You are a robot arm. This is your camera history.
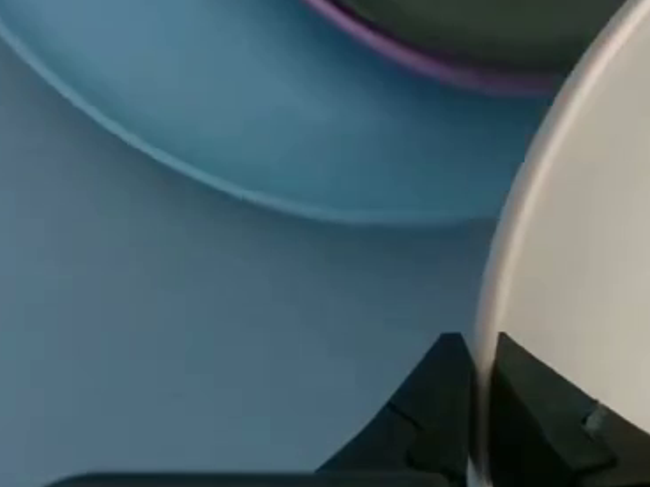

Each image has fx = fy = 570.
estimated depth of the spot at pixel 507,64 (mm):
170
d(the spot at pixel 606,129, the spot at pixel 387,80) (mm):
91
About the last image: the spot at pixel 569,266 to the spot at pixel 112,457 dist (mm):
140
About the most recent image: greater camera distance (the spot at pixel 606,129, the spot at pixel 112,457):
spot at pixel 112,457
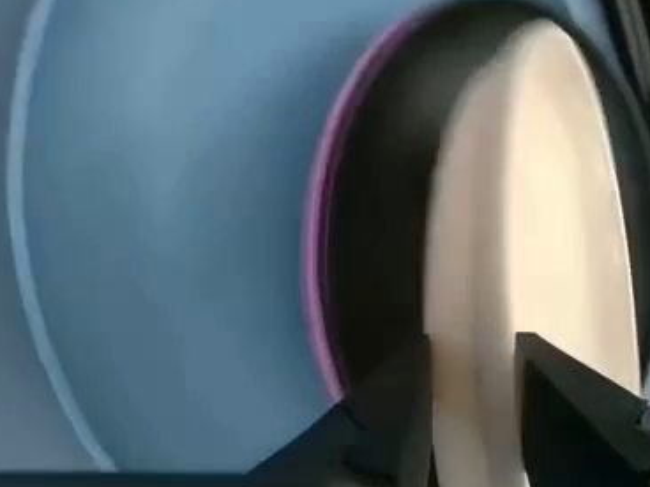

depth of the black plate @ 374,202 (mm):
157
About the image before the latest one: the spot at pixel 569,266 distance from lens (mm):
109
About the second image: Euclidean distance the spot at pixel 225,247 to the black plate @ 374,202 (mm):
43
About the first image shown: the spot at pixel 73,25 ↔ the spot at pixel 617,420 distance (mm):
170
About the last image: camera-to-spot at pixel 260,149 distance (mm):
171
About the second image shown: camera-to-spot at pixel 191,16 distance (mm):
159
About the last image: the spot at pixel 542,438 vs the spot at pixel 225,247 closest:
spot at pixel 542,438
